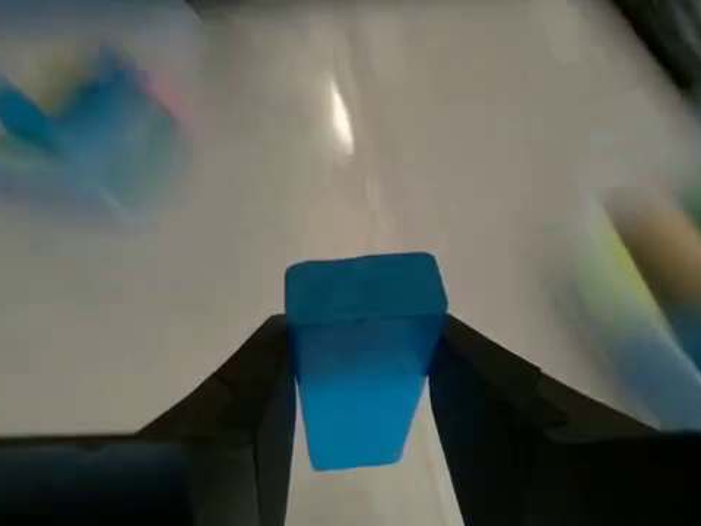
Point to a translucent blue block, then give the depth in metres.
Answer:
(364,355), 0.096 metres

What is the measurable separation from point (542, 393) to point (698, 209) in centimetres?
27.7

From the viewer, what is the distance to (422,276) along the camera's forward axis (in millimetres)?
93

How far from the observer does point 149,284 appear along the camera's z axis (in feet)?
0.919

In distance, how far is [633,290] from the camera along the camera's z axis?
247 millimetres

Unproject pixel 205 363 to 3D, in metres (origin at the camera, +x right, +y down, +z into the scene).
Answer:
(-0.081, 0.055, 0.256)

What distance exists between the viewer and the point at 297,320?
8.6cm

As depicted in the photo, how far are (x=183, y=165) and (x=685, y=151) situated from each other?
0.351 m

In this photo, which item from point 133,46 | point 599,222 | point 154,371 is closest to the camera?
point 154,371

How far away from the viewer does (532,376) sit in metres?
0.076

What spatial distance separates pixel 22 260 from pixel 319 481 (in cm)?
22.9

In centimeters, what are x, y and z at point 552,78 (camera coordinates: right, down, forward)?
(15.7, -14.5, 38.5)

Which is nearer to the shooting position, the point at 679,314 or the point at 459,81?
the point at 679,314

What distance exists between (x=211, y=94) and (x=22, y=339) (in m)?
0.225

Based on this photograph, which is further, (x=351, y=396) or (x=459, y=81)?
(x=459, y=81)

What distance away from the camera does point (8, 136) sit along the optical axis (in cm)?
28.4

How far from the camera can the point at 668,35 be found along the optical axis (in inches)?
15.85

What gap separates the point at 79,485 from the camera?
0.113 ft
